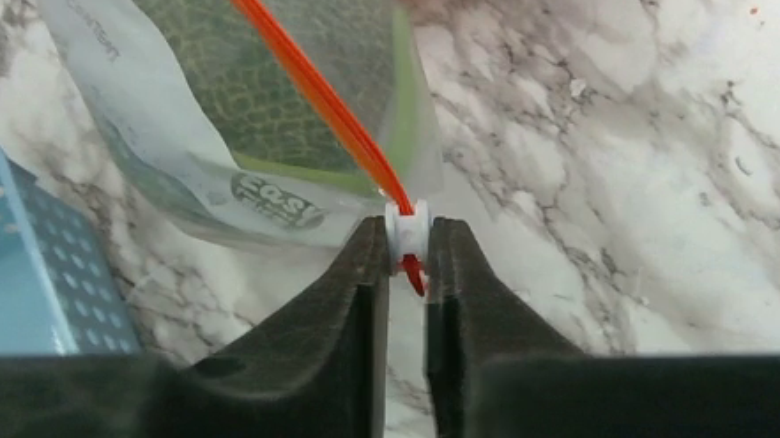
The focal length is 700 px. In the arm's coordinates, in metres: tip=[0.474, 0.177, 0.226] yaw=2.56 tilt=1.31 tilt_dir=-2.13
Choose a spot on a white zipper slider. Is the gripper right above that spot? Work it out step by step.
White zipper slider: at (405, 230)
Spot straight below the gripper: (413, 229)
Offset right in the picture ≈ 0.000 m
Offset up in the picture ≈ -0.001 m
Picture right, in the arm's axes = (cos(yaw), sin(yaw)) = (cos(2.56), sin(2.56)) = (-0.836, 0.549)
Picture up, in the arm's axes = (-sin(yaw), cos(yaw)) = (-0.549, -0.836)
Move = offset right × picture right + offset up × picture up = 0.000 × (-0.836, 0.549) + (-0.001) × (-0.549, -0.836) = (0.001, 0.001) m
Target = tip + move = (0.474, 0.177) + (0.001, 0.001) = (0.475, 0.178) m
Length of the move = √(0.001² + 0.001²) = 0.001 m
Lined up (within 0.02 m)? 0.001 < 0.02, so yes
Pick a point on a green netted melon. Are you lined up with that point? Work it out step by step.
Green netted melon: at (234, 67)
Spot straight below the gripper: (413, 229)
Offset right in the picture ≈ -0.049 m
Offset up in the picture ≈ 0.051 m
Picture right, in the arm's axes = (cos(yaw), sin(yaw)) = (cos(2.56), sin(2.56)) = (-0.836, 0.549)
Picture up, in the arm's axes = (-sin(yaw), cos(yaw)) = (-0.549, -0.836)
Move = offset right × picture right + offset up × picture up = -0.049 × (-0.836, 0.549) + 0.051 × (-0.549, -0.836) = (0.013, -0.070) m
Target = tip + move = (0.474, 0.177) + (0.013, -0.070) = (0.487, 0.107) m
Length of the move = √(0.013² + (-0.070)²) = 0.071 m
Lined up (within 0.02 m)? 0.071 ≥ 0.02, so no
